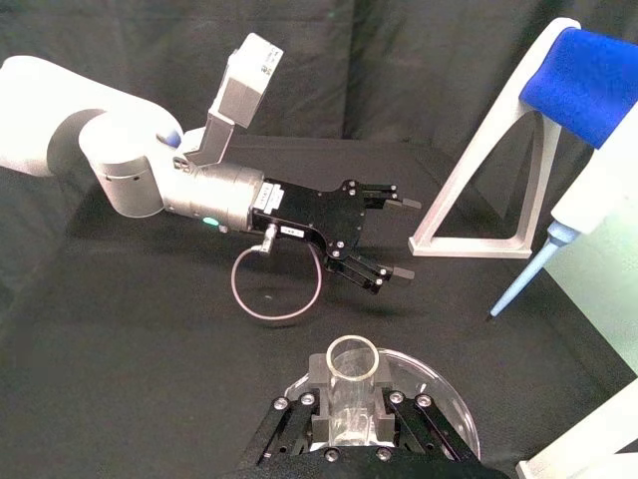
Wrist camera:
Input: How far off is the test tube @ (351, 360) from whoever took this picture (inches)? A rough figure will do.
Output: I'd estimate 6 inches.
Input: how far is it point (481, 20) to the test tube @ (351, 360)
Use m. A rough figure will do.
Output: It comes to 0.70 metres.
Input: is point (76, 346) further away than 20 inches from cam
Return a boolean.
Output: False
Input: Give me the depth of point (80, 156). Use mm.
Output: 369 millimetres from the camera.
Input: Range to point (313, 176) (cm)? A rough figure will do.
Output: Depth: 65 centimetres.
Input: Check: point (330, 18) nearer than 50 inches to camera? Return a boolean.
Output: True
